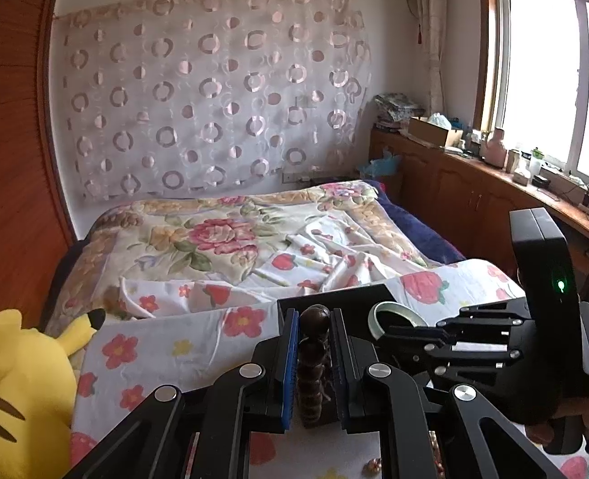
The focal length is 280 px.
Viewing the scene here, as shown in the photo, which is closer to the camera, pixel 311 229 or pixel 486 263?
pixel 486 263

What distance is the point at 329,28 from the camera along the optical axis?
5.226ft

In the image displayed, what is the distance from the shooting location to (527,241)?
0.089 m

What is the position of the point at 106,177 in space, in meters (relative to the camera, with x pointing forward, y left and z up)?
(1.644, 1.371, 0.456)

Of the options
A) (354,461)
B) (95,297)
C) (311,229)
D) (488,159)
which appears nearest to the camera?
(354,461)

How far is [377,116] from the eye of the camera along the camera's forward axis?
2.065 metres

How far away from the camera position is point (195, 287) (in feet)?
2.291

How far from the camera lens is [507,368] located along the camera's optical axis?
110 millimetres

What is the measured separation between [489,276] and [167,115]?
1940 mm

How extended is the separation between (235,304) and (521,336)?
0.606 meters

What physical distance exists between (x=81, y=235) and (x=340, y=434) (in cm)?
233.1

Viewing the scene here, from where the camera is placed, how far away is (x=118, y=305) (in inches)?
24.99

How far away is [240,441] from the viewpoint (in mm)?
55

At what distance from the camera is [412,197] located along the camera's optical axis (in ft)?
5.942

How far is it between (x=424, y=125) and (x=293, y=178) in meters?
1.067

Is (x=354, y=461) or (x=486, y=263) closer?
(x=354, y=461)

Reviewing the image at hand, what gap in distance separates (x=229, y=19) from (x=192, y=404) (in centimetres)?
206.7

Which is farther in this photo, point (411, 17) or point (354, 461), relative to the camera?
point (411, 17)

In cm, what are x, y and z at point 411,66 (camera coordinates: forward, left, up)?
(189.1, -97.1, 149.8)

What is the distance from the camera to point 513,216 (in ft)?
0.385

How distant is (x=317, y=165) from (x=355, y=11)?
1.323 m

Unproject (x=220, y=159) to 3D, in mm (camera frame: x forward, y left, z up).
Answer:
(1898, 540, 574)

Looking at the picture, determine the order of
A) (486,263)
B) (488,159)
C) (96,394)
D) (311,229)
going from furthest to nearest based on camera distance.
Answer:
(488,159), (311,229), (486,263), (96,394)
